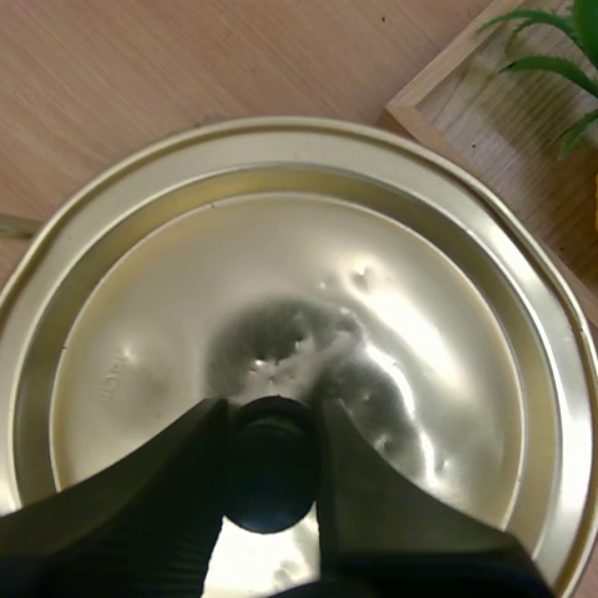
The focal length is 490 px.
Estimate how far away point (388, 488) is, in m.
0.075
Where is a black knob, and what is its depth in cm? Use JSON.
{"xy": [270, 469], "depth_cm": 11.2}
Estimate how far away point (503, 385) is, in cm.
13.4
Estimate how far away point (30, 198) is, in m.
0.201
